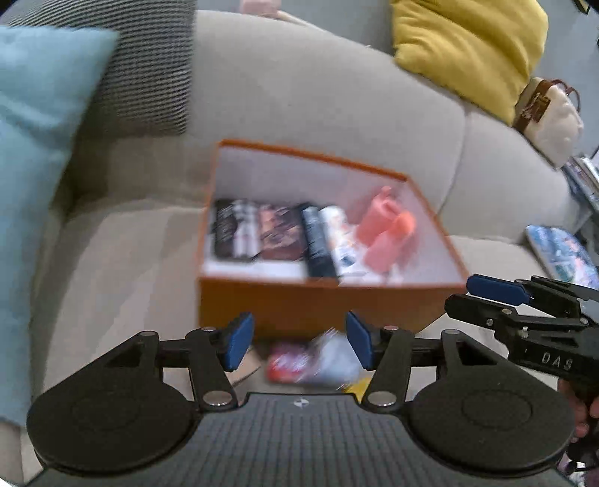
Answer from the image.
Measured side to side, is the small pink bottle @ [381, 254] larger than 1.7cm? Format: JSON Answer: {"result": true}
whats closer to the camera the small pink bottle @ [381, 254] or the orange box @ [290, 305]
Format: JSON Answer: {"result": "orange box"}
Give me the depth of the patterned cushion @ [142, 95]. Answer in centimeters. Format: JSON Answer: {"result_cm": 26.4}
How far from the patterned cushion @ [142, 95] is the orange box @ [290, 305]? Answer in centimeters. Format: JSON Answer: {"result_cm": 30.1}
